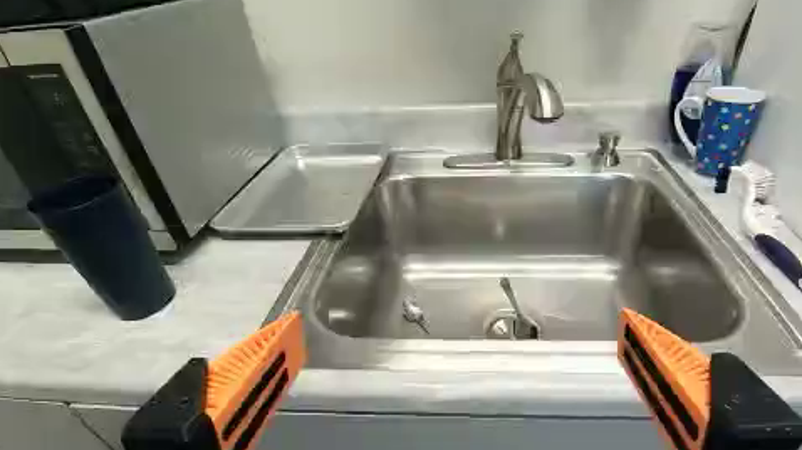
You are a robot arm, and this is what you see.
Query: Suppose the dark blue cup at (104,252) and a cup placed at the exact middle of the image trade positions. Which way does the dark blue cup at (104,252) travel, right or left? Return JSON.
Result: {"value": "right"}
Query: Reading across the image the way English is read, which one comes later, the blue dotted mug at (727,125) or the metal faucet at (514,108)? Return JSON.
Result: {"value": "the blue dotted mug"}
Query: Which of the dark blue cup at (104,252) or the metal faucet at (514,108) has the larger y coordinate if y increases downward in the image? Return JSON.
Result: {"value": "the dark blue cup"}
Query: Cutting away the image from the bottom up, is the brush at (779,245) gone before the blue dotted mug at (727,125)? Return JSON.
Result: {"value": "yes"}
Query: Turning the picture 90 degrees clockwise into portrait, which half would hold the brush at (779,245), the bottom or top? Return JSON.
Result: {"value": "bottom"}
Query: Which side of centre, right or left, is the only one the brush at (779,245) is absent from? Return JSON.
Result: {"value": "left"}
